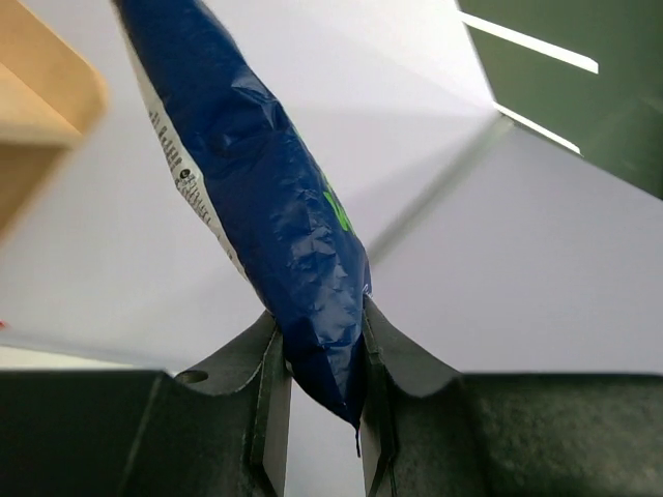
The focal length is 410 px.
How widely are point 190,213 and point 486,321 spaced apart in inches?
23.70

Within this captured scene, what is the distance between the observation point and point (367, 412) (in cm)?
10.2

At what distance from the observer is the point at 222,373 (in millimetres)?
76

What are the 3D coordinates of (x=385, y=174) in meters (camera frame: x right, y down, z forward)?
(0.112, -0.165, 0.855)

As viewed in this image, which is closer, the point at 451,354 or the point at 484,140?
the point at 451,354

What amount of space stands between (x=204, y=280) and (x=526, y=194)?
0.693 meters

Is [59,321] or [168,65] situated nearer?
[168,65]

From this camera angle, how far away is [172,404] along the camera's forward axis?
39 mm

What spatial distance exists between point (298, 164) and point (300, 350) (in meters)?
0.049

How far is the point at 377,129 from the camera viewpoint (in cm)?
76.9

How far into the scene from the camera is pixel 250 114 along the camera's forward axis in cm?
10.7

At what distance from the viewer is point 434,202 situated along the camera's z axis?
0.979 m

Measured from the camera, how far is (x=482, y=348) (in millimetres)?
799

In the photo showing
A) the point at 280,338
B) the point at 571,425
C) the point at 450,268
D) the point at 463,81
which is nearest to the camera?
the point at 571,425

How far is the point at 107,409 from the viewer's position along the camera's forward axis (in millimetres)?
32

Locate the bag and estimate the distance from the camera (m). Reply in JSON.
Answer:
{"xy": [269, 197], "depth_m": 0.105}

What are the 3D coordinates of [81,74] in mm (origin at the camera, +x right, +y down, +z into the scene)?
(-227, -161, 361)

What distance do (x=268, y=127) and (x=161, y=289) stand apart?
71.2 centimetres
